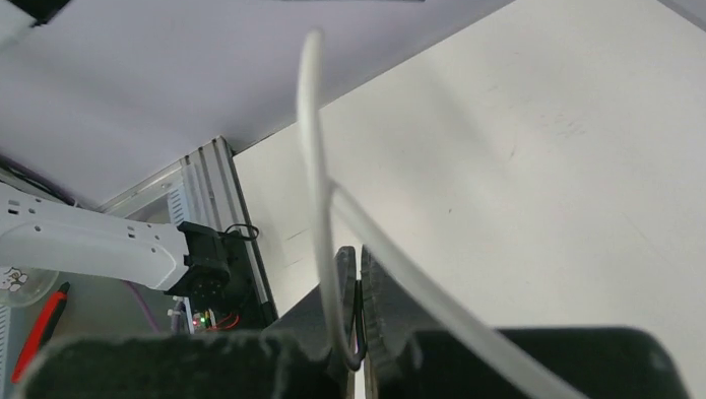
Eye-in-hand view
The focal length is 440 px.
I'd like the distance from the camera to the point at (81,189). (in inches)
31.8
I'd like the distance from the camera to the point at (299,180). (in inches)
27.7
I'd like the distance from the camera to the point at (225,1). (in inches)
24.7
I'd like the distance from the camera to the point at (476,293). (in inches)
20.7
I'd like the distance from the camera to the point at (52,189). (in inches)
30.7
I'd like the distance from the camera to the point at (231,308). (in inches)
24.0
